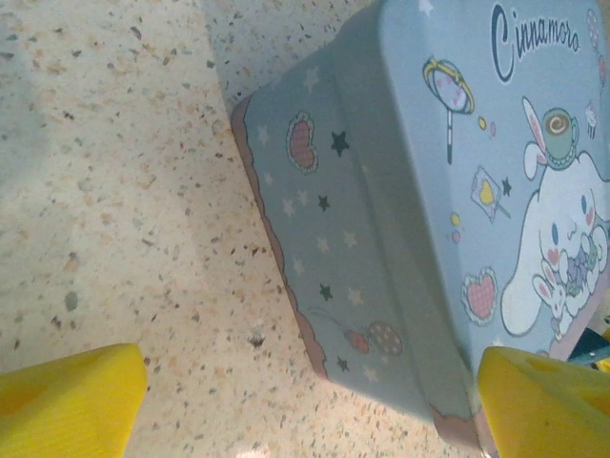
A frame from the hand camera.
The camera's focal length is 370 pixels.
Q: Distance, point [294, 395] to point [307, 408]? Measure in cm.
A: 1.0 cm.
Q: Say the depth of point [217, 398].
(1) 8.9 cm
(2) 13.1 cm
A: (2)
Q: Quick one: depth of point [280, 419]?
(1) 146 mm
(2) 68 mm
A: (1)
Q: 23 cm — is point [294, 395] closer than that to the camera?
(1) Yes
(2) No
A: (1)
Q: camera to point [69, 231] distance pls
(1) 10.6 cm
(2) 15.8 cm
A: (1)
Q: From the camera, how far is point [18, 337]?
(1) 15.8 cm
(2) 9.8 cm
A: (2)
